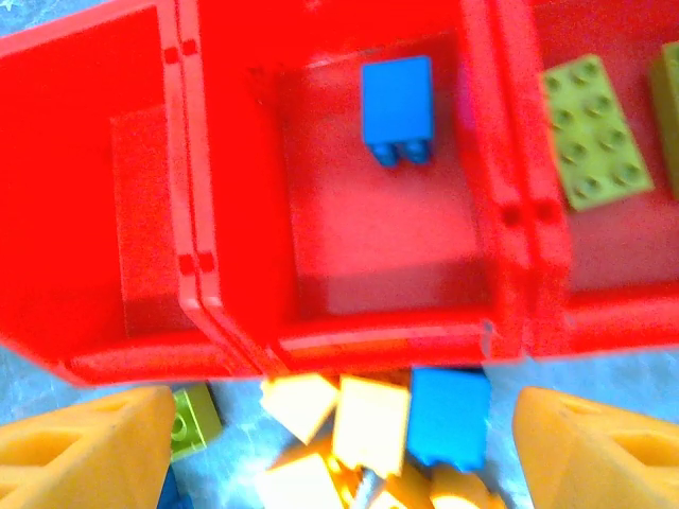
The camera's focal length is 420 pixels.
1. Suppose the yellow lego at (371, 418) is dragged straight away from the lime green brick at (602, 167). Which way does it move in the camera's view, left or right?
left
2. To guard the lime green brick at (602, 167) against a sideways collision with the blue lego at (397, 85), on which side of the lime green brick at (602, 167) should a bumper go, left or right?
left
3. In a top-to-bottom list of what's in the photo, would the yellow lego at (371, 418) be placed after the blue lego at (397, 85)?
yes
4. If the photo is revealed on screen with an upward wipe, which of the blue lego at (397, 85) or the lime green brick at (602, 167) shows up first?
the lime green brick
